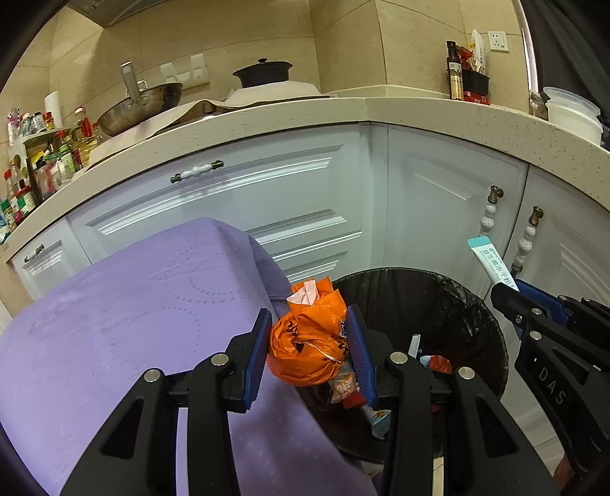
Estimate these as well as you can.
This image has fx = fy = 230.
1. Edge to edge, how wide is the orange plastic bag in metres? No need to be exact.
0.03
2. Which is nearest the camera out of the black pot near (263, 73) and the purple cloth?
purple cloth
